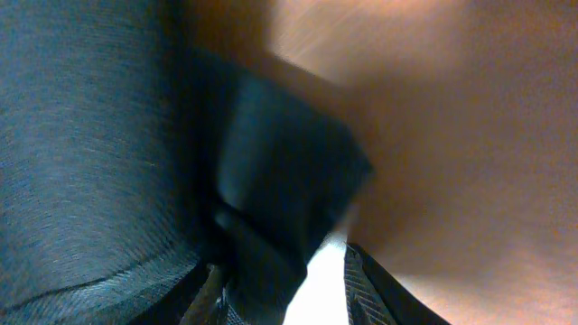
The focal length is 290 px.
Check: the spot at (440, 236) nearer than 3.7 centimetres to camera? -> no
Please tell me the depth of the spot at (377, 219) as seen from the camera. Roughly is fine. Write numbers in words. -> nine centimetres
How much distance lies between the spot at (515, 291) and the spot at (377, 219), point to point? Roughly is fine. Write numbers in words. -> five centimetres
